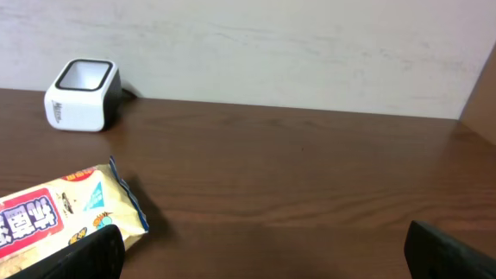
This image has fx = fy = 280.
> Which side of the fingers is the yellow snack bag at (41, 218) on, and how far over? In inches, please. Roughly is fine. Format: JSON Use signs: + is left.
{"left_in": 7}
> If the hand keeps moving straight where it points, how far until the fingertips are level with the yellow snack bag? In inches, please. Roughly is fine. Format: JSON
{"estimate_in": 4}
